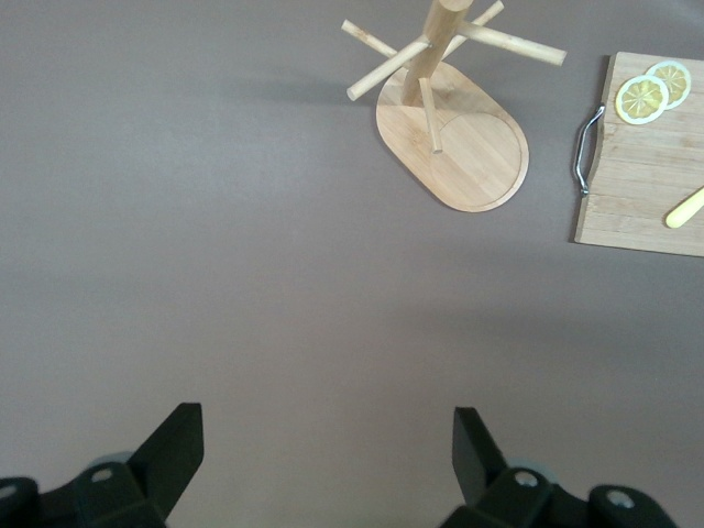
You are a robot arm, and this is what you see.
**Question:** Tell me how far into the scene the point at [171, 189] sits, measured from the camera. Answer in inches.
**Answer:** 22.5 inches

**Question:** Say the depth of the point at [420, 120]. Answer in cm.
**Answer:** 54.5 centimetres

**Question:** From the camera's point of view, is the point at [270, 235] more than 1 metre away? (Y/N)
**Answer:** N

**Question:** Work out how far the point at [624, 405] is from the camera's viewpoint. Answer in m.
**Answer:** 0.609 metres

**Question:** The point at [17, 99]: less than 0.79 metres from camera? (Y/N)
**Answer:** Y

